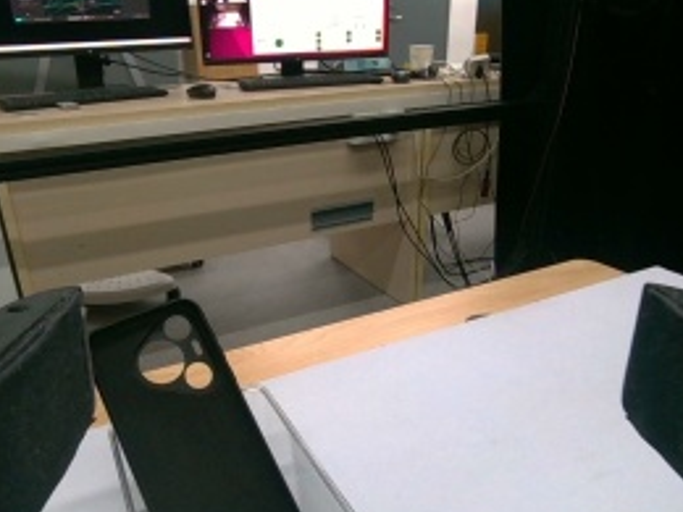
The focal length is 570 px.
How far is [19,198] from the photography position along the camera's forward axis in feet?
4.191

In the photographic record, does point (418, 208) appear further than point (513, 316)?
Yes

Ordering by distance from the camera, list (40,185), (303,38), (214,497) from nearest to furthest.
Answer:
(214,497) → (40,185) → (303,38)

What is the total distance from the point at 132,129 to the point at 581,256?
1.310 metres

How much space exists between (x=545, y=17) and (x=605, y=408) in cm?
126.9

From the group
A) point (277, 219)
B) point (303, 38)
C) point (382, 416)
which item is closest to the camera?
point (382, 416)

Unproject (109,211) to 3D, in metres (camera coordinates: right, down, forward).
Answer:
(-0.588, -0.113, 1.396)

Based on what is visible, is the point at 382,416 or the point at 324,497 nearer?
the point at 324,497

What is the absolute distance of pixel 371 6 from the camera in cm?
186.1

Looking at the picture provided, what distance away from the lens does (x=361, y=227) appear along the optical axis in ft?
5.908

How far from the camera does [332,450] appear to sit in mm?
415

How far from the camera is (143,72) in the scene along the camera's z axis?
1988 mm

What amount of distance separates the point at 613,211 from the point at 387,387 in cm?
143.3

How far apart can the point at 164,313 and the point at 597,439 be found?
327mm

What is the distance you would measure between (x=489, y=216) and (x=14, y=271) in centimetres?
153.7

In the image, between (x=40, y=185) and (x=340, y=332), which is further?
(x=40, y=185)

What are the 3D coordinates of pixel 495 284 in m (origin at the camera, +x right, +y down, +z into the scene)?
(0.192, 0.037, 0.734)

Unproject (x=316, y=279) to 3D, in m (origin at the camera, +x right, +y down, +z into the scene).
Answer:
(-0.101, 0.094, 2.225)

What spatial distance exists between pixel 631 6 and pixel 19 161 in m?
1.441

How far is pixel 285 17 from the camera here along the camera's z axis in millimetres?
1784

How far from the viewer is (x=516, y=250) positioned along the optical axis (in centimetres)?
171.7

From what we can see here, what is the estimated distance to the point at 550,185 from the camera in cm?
159.8

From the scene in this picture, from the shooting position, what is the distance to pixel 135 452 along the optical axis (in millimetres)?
319
